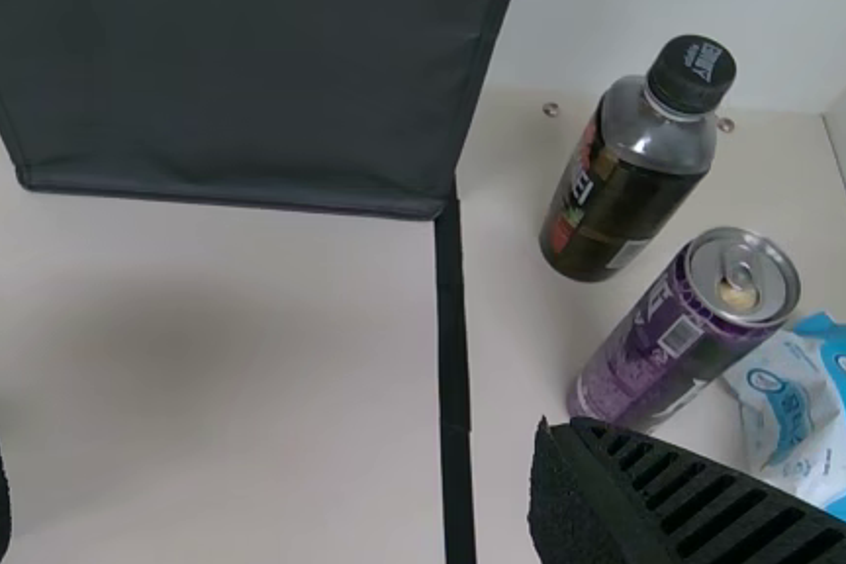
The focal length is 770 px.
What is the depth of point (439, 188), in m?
0.528
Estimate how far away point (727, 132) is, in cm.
60.8
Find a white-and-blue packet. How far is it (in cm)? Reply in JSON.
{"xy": [833, 425], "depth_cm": 41.6}
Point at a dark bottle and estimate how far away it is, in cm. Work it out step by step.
Location: (635, 167)
Opposite edges: (581, 281), (703, 37)
Apparent size = √((703 - 581)² + (281 - 37)²) = 273 px
Real size ≈ 16.7 cm
Depth = focal length · real size / apparent size = 770 · 16.7 / 273 = 47.1 cm
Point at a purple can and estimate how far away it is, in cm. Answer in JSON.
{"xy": [674, 337], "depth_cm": 37.1}
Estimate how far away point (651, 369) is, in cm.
39.8
